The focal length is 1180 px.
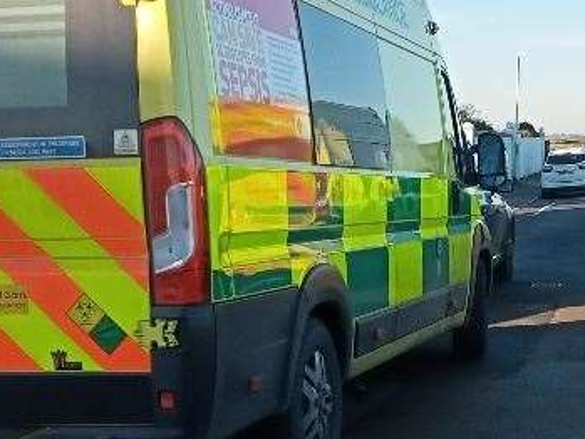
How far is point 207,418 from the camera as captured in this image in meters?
4.38

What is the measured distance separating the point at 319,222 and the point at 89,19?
1.64m

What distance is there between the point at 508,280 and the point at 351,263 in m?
9.10

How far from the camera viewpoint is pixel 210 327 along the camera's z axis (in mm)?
4348

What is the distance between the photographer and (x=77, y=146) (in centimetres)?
436

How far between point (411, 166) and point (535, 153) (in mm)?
61236

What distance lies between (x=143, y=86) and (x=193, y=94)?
0.19 meters

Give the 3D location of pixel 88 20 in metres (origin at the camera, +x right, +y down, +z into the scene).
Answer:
(-0.73, -0.72, 4.34)

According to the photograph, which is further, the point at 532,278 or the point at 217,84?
the point at 532,278

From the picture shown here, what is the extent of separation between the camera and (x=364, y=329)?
6.16m

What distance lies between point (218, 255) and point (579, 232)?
763 inches

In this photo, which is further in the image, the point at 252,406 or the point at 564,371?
the point at 564,371

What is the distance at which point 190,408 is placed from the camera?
4340 mm

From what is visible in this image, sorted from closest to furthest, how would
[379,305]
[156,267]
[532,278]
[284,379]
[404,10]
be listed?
[156,267] < [284,379] < [379,305] < [404,10] < [532,278]

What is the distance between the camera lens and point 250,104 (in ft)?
16.1

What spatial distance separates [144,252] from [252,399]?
33.2 inches

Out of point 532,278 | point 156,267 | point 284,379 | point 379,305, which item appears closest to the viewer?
point 156,267

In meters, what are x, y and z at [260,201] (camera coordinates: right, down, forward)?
(-0.12, -0.07, 4.82)

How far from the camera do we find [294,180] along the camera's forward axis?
524 centimetres

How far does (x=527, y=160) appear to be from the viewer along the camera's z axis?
63656mm

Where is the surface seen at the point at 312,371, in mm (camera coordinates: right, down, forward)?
(100, 704, 5555)

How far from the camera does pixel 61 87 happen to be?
4384 millimetres
